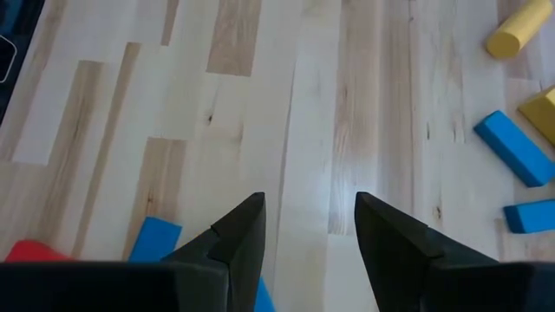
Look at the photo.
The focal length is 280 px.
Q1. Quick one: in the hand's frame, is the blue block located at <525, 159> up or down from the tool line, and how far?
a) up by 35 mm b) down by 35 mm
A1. b)

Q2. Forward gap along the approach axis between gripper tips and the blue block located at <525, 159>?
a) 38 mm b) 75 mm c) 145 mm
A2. c)

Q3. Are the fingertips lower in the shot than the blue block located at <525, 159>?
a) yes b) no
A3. a)

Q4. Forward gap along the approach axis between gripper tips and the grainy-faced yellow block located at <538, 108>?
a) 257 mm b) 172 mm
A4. b)

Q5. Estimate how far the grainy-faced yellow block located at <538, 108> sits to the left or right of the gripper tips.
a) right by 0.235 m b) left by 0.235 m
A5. a)

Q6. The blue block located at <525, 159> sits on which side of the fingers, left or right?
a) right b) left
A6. a)

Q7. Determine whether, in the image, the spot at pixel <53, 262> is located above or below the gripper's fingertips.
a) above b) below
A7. b)

